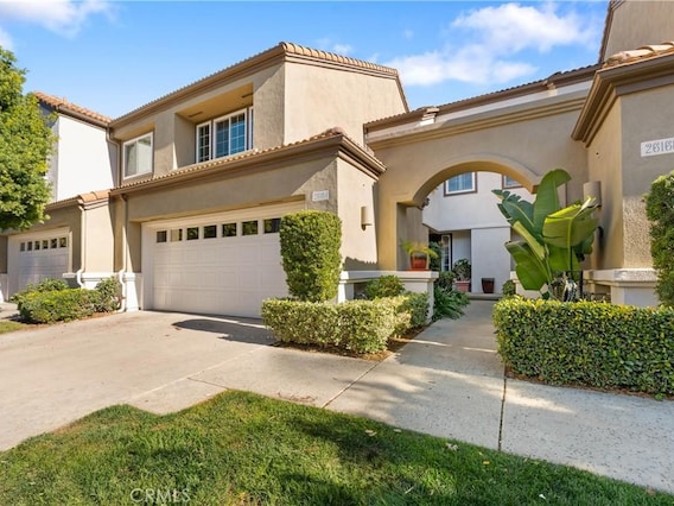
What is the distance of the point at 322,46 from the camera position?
1107 centimetres

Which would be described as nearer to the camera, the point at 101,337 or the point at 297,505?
the point at 297,505

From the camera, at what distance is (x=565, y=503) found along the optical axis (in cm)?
228

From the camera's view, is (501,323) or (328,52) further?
(328,52)

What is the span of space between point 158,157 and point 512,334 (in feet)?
43.0

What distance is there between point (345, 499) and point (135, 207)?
11.8 metres

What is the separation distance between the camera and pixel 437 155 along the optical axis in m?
8.98

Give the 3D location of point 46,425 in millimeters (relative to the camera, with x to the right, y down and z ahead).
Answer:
(-3181, 1891, 3697)

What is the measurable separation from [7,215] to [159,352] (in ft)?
21.0

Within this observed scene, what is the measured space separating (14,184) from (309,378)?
9.05m

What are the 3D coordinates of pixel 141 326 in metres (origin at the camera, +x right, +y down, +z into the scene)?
(-5.17, 1.93, 8.92)

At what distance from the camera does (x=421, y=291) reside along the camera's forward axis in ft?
28.5

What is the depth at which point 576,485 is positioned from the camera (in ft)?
8.06

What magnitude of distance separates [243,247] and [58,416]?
611 centimetres

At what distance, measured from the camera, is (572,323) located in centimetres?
446

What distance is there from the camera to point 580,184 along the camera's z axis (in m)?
7.47

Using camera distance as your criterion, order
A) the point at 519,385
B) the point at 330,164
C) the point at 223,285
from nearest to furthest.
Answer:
the point at 519,385 < the point at 330,164 < the point at 223,285

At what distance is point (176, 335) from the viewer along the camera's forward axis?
7.74m

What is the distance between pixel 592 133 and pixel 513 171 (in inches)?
66.9

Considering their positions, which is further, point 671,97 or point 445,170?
point 445,170

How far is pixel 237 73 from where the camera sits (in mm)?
10978

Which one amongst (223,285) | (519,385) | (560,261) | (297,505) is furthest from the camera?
(223,285)

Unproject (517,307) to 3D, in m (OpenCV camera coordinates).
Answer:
(2.62, 0.78, 4.85)
